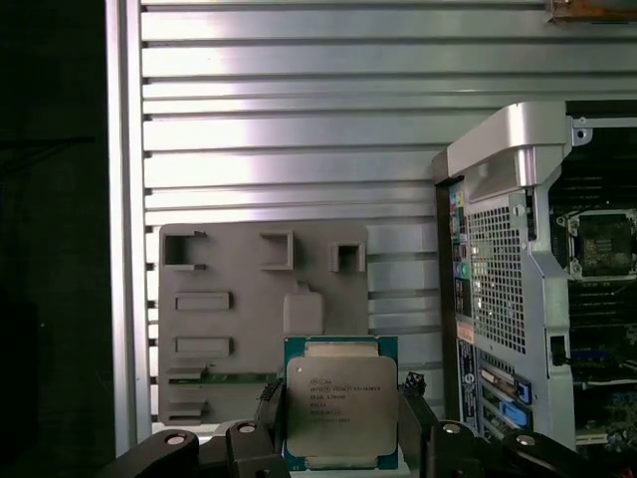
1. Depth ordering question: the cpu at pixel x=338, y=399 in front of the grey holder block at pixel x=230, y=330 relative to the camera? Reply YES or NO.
YES.
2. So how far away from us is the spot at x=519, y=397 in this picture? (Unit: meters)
Around 0.292m.
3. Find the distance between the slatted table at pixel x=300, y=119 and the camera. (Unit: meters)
Around 0.426m.
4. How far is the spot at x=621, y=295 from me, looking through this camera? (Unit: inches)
Around 16.4in.
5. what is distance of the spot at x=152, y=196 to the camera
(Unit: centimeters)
Around 41.9cm.
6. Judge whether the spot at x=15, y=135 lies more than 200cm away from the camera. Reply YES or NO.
NO.
